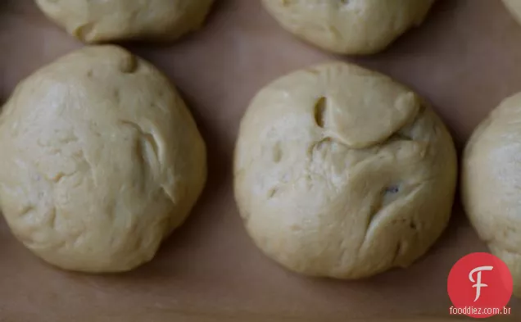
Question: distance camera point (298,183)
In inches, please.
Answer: about 10.2 in

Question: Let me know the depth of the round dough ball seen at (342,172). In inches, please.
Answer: about 10.1 in

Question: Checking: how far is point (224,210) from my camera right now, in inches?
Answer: about 11.2 in

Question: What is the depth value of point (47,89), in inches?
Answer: about 10.4 in

